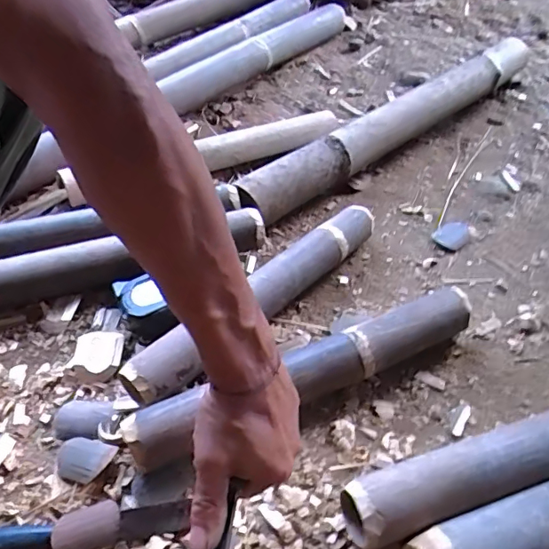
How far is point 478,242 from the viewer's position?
70.9 centimetres

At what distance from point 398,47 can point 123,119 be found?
1.073 m

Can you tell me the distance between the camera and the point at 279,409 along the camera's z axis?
1.166 ft

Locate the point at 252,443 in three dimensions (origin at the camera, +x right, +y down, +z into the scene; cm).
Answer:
(-1.5, 11.4, 33.5)

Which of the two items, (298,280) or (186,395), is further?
(298,280)

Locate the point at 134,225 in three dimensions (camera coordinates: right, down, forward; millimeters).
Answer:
(-79, -28, 283)

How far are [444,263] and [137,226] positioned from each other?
505 millimetres

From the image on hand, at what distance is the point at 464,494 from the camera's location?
1.362 ft

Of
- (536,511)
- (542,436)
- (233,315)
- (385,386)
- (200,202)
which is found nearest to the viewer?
(200,202)

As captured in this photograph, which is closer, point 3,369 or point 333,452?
point 333,452

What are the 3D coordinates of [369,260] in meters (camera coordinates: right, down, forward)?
(0.130, -0.019, 0.686)

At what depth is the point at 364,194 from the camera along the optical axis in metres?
0.796

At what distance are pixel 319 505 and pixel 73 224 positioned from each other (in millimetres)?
427

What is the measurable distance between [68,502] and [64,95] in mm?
372

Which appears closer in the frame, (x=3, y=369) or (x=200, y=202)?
(x=200, y=202)

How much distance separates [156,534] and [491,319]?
1.468 feet

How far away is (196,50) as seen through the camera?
1048 millimetres

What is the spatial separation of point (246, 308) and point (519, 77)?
975 millimetres

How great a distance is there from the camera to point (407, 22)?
1245mm

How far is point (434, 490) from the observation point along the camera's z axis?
16.15 inches

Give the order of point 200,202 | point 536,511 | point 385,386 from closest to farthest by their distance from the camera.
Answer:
1. point 200,202
2. point 536,511
3. point 385,386

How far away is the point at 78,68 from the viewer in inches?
9.17

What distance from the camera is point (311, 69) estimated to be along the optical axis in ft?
3.416
